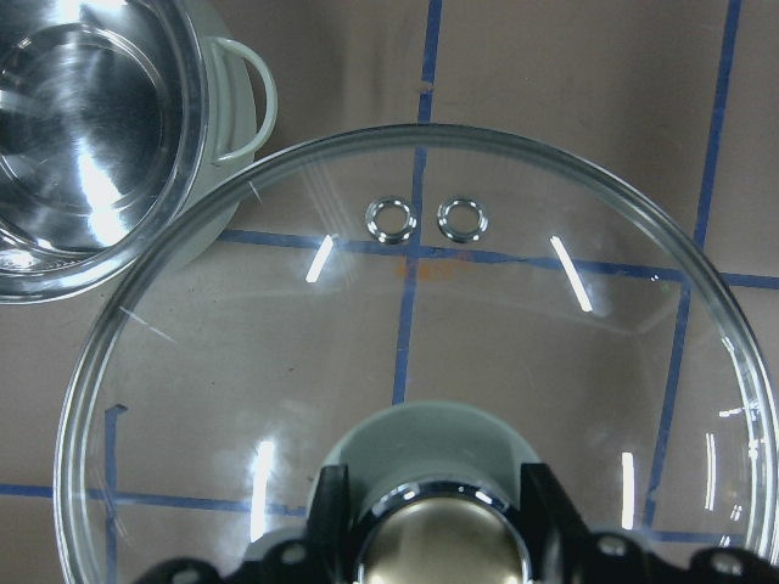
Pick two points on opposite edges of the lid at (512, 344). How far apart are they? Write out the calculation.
Real size ≈ 23.0 cm
Edge pixels: (81, 359), (752, 337)
Size in the image = √((752 - 81)² + (359 - 337)²) = 671 px
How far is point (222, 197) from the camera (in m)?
0.202
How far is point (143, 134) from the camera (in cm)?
40.7
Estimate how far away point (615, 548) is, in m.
0.109
